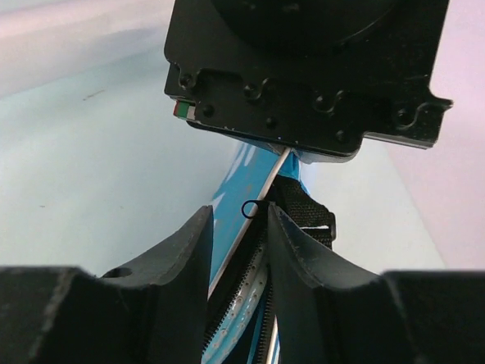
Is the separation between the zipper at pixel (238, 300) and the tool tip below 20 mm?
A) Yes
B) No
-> B) No
